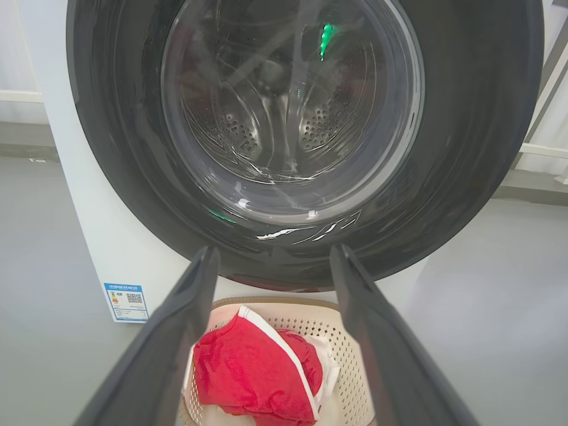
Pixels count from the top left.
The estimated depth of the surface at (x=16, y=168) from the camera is 1.04 m.
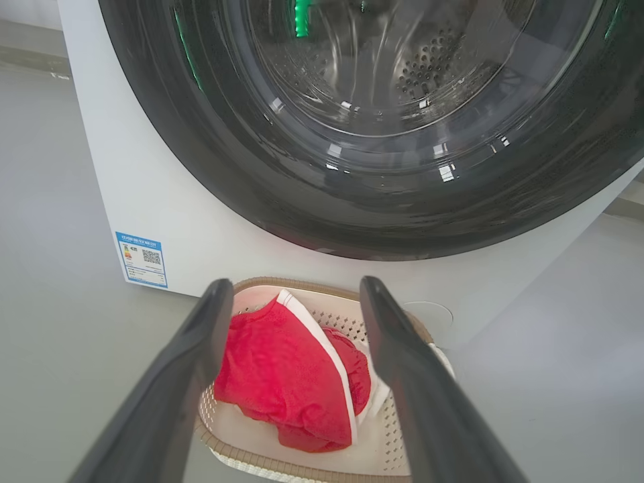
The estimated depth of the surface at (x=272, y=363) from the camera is 0.38 m.
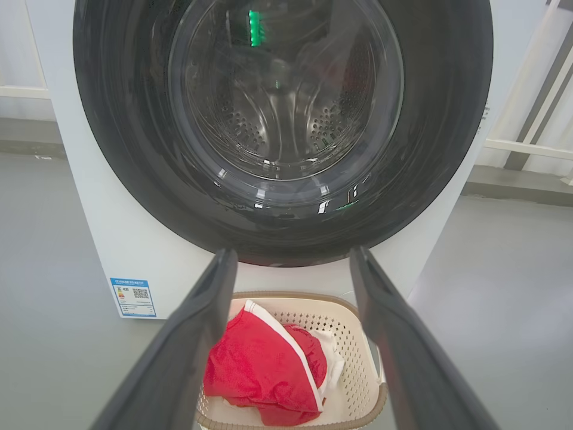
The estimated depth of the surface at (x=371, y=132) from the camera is 0.41 m.
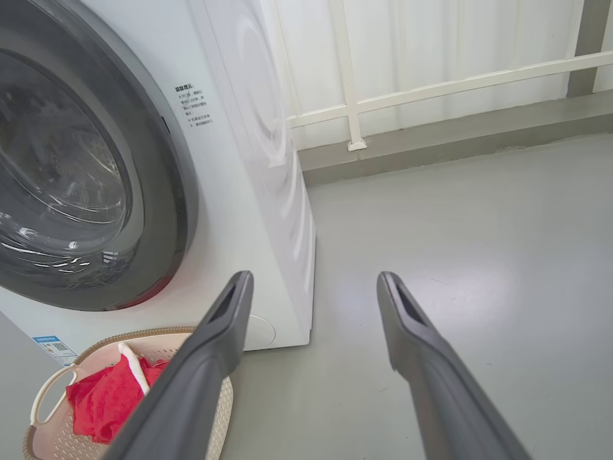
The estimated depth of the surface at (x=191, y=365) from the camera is 0.07 m.
